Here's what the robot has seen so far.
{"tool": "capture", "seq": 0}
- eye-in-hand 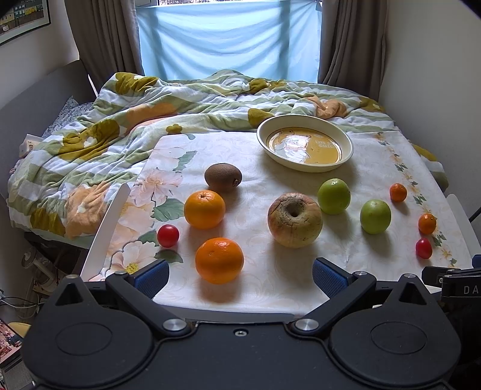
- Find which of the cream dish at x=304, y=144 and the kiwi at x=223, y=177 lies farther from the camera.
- the cream dish
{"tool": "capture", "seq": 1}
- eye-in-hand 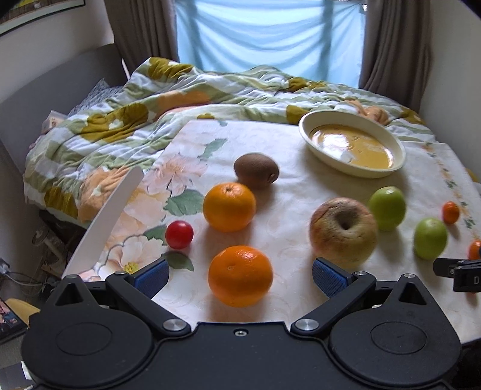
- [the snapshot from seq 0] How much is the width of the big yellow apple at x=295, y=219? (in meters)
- approx. 0.07 metres
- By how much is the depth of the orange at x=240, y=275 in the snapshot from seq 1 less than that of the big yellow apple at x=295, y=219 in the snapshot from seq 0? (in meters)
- 0.08 metres
